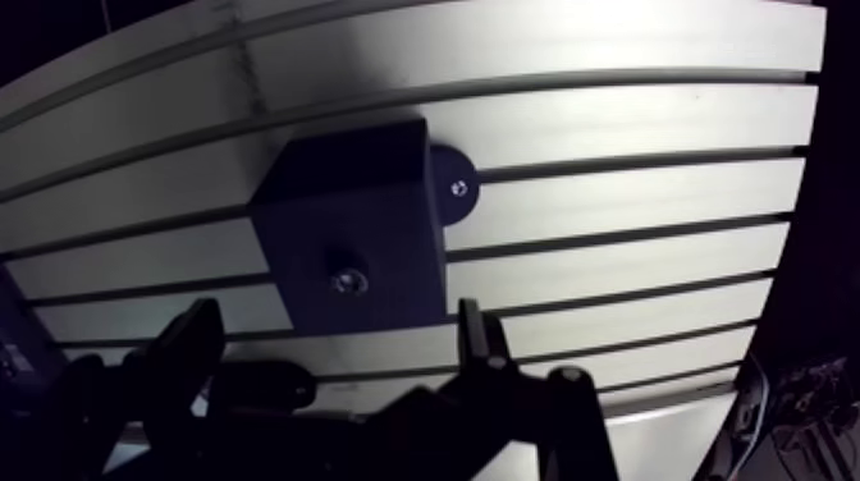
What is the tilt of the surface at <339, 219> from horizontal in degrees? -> 1 deg.
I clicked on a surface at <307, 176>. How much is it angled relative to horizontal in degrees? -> 90 deg.
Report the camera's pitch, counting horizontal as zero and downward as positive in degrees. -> 56 deg.
